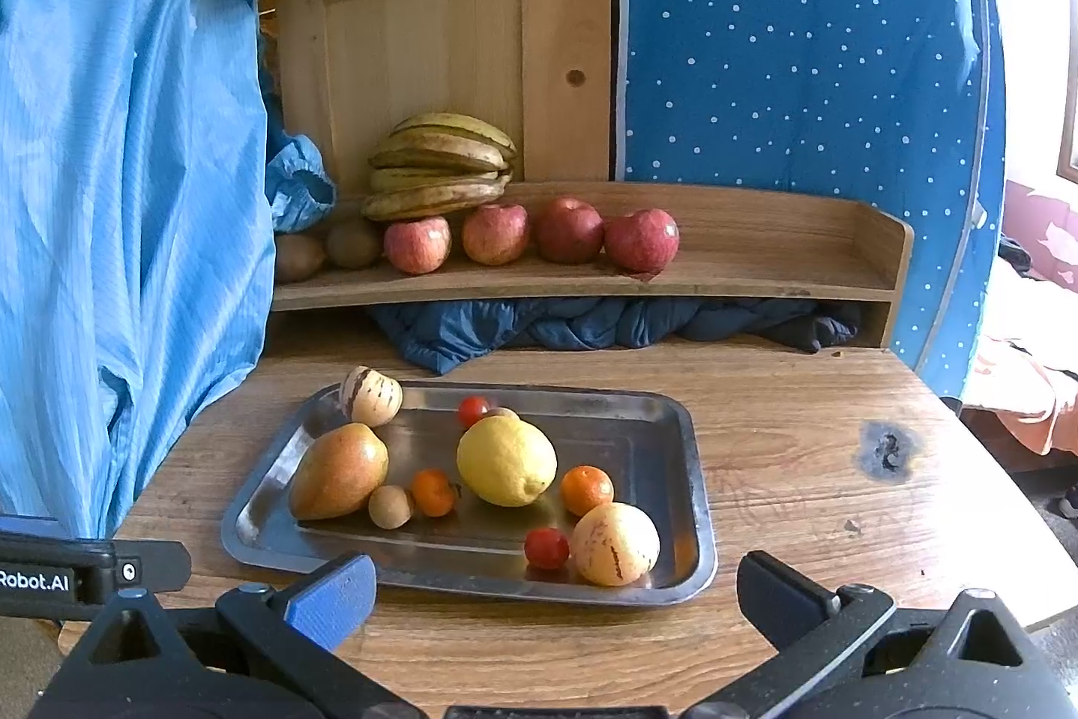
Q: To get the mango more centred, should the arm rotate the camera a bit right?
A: No.
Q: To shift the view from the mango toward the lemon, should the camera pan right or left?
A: Right.
